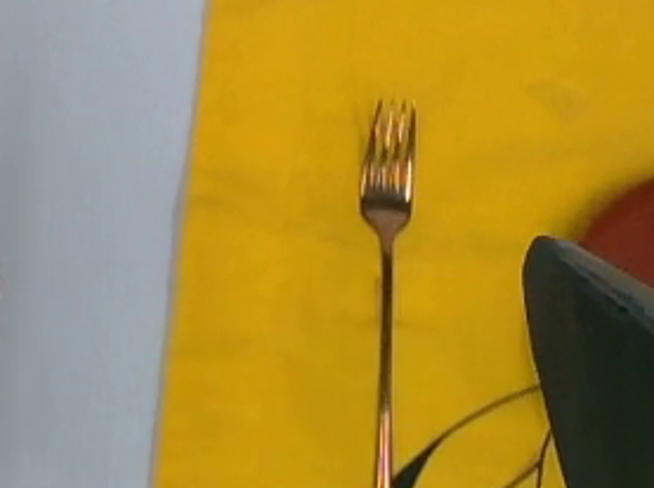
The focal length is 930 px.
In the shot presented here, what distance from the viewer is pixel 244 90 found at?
0.421m

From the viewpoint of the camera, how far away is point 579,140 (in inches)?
17.61

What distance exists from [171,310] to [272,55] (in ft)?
0.421

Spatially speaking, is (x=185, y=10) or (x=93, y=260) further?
(x=185, y=10)

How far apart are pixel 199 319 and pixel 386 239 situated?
9.0 cm

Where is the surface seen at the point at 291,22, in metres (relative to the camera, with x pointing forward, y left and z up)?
(0.434, 0.017, 0.106)

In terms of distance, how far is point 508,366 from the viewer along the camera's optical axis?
0.415 meters

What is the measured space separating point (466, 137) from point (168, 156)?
5.48 inches

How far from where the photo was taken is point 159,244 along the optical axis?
1.308 feet

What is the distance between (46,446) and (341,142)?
0.600ft

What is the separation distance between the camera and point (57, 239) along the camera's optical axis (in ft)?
1.281

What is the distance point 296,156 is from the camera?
1.373 feet

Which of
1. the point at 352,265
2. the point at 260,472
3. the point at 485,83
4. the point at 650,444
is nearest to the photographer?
the point at 650,444

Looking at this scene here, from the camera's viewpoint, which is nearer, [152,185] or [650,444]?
[650,444]

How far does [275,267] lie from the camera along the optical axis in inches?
15.96

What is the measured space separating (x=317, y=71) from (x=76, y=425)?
0.191 meters

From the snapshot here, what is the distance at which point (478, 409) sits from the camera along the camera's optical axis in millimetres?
409

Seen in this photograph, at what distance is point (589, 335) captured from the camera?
0.127m

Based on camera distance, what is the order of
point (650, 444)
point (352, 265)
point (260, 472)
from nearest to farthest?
point (650, 444) < point (260, 472) < point (352, 265)

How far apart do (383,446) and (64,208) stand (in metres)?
0.169

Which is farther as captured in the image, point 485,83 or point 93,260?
point 485,83

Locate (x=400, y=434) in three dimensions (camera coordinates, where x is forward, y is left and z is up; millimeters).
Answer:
(400, -30, -79)

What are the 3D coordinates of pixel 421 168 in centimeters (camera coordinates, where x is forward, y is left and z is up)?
(42.9, -4.3, 3.5)
